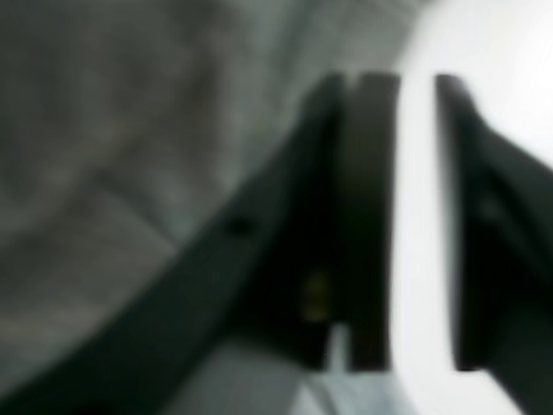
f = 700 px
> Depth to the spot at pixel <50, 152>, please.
About 17.0 cm.
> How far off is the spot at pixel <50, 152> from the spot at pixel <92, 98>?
About 1.6 cm.
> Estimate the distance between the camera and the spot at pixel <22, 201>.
About 17.4 cm.
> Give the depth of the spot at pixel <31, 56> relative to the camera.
About 16.2 cm.
